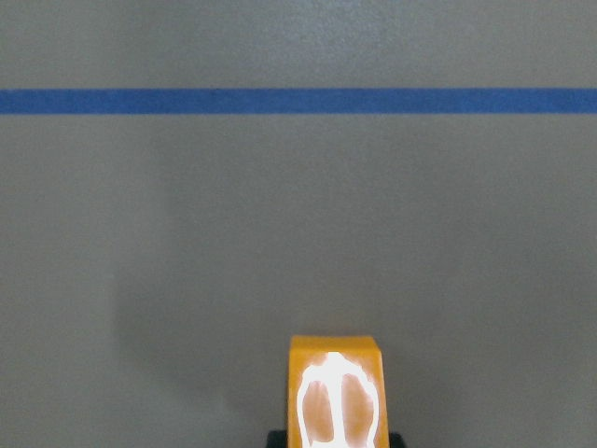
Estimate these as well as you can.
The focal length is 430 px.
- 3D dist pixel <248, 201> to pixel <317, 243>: 1.2 inches
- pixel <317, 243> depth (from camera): 6.6 inches
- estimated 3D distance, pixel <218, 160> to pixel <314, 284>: 2.4 inches
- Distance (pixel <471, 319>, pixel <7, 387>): 7.2 inches
